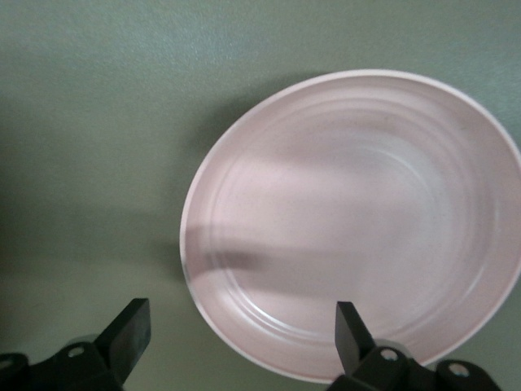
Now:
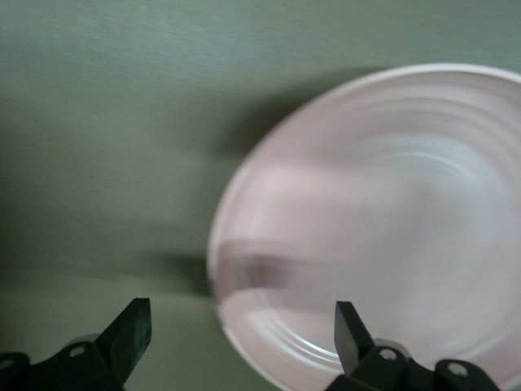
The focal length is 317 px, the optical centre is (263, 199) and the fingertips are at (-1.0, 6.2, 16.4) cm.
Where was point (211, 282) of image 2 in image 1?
[185, 262]
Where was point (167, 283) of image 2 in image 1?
[146, 264]
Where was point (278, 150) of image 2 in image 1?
[238, 143]
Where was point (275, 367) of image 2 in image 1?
[244, 340]
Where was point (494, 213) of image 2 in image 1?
[430, 199]
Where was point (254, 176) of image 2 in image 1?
[218, 166]
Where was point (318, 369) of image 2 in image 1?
[280, 341]
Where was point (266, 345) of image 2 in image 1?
[234, 320]
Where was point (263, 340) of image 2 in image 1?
[231, 315]
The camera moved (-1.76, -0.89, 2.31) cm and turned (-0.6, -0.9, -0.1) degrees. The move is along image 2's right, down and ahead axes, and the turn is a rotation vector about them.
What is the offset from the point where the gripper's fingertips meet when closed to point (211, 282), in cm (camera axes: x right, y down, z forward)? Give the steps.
Same point in image 1: (185, 262)
Lens distortion: small
With the camera's turn undone = (185, 262) rotated by (0.6, 0.9, 0.1) degrees = (190, 258)
Shift in y = 258 − 282 = -24 px
Pixels from centre = 258 − 199 = 59 px
Depth = (focal length × move down − pixels from centre × move ahead) ÷ shift = (317 × (-0.89) − 59 × 2.31) ÷ (-24) = (-282.13 − 136.29) ÷ (-24) = -418.42 ÷ (-24) = 17.4 cm
Right of the camera = (x − centre x) × depth ÷ focal length = (211 − 263) × 17.4 ÷ 317 = -2.9 cm
Down from the camera = (y − centre y) × depth ÷ focal length = (282 − 199) × 17.4 ÷ 317 = 4.6 cm
Offset = (right, down, depth) − fingertips = (-2.9, 4.6, 17.4) − (-1.0, 6.2, 16.4) = (-1.9, -1.6, 1.0) cm
Between the fingers? maybe
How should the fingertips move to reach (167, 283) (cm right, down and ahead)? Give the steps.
Same point in image 1: (146, 264)
Lens distortion: small
With the camera's turn undone = (146, 264) rotated by (0.6, 0.9, 0.1) degrees = (152, 260)
Shift in y = 260 − 283 = -23 px
Pixels from centre = 260 − 199 = 61 px
Depth = (focal length × move down − pixels from centre × move ahead) ÷ shift = (317 × (-0.89) − 61 × 2.31) ÷ (-23) = (-282.13 − 140.91) ÷ (-23) = -423.04 ÷ (-23) = 18.4 cm
Right of the camera = (x − centre x) × depth ÷ focal length = (167 − 263) × 18.4 ÷ 317 = -5.6 cm
Down from the camera = (y − centre y) × depth ÷ focal length = (283 − 199) × 18.4 ÷ 317 = 4.9 cm
Offset = (right, down, depth) − fingertips = (-5.6, 4.9, 18.4) − (-1.0, 6.2, 16.4) = (-4.6, -1.3, 2.0) cm
Between the fingers? no
